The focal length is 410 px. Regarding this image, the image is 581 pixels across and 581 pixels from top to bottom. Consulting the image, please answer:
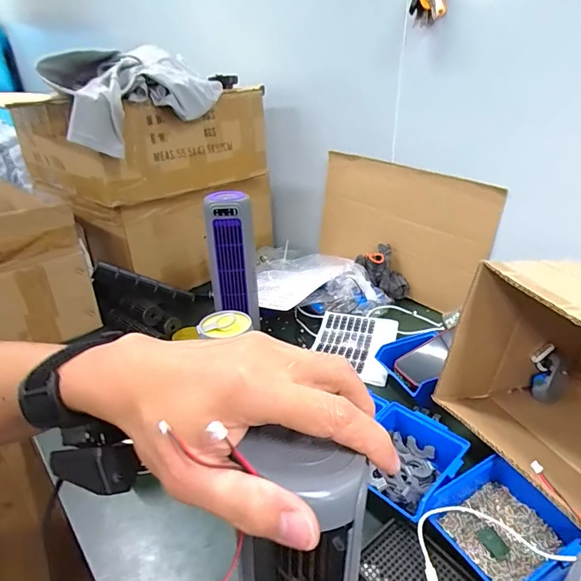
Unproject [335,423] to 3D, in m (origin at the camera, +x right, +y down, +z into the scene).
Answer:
(0.022, 0.064, 0.197)

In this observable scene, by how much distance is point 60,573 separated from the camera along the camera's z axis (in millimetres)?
1091

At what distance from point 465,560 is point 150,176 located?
860 mm

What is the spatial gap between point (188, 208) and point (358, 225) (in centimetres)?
43.6

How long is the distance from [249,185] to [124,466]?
95.7 cm

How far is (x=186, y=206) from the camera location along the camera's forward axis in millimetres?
1037

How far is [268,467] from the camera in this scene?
196 mm

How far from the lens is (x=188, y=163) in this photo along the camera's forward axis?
973 millimetres

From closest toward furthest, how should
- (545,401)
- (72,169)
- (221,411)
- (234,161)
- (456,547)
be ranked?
(221,411)
(456,547)
(545,401)
(72,169)
(234,161)

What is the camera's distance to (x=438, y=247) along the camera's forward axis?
912 millimetres

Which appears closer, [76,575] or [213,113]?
[213,113]

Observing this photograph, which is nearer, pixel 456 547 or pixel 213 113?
pixel 456 547

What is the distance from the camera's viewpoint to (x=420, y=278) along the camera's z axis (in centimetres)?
99.1

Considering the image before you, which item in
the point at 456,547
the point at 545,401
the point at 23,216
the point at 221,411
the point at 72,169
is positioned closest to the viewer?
the point at 221,411

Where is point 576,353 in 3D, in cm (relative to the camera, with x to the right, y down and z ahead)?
(47.1, 10.4, 67.7)

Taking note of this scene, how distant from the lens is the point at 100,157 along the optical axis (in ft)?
2.92

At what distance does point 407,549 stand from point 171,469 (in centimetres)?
38.1

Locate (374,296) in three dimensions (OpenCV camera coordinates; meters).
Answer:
(0.193, 0.013, 0.949)

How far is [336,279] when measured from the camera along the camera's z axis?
0.92 meters

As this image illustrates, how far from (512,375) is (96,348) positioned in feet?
2.11

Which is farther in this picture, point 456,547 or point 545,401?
point 545,401

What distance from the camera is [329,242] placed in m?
1.15

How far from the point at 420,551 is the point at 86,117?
0.89 meters
